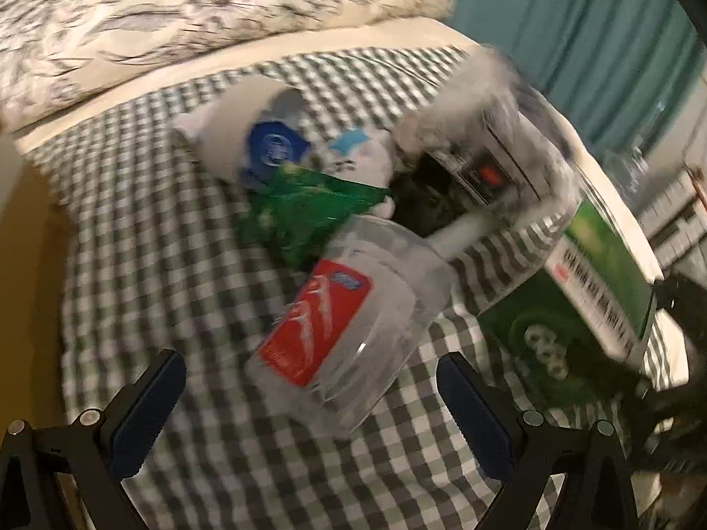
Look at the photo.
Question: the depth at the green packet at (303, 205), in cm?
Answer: 16.5 cm

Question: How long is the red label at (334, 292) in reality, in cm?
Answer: 4.9 cm

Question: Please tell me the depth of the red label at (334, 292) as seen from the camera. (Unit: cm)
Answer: 11.7 cm

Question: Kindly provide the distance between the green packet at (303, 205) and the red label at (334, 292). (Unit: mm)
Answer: 66 mm

